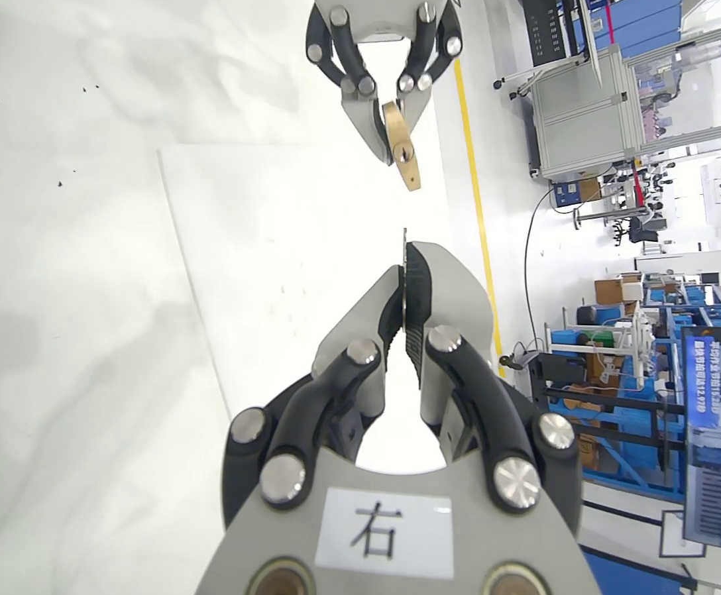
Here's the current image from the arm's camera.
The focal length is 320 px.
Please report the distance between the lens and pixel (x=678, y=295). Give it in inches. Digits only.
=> 178.0
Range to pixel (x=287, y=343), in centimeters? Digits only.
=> 33.1
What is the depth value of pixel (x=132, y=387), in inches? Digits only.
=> 10.0
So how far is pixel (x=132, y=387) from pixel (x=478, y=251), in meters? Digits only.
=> 2.059
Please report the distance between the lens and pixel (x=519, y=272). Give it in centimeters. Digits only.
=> 246.8
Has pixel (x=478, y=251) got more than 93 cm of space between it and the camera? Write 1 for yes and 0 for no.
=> 1
